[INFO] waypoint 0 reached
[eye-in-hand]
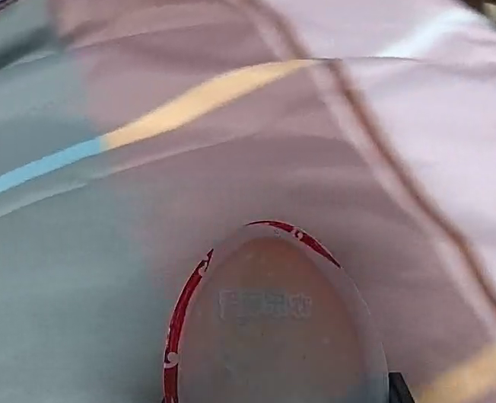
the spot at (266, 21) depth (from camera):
12.2in
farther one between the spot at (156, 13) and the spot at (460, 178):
The spot at (156, 13)
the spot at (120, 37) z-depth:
12.1in
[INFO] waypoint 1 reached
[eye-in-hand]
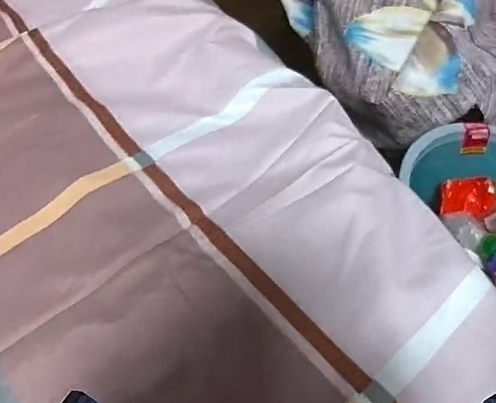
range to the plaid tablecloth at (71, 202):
11.0in
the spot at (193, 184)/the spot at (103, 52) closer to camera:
The spot at (193, 184)
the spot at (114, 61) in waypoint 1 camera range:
14.0in
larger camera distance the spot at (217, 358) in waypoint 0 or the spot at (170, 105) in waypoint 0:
The spot at (170, 105) in waypoint 0
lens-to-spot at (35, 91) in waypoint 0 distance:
11.0in
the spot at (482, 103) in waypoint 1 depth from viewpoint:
16.5in
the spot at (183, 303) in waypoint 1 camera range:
9.3in
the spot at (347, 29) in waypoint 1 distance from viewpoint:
18.2in
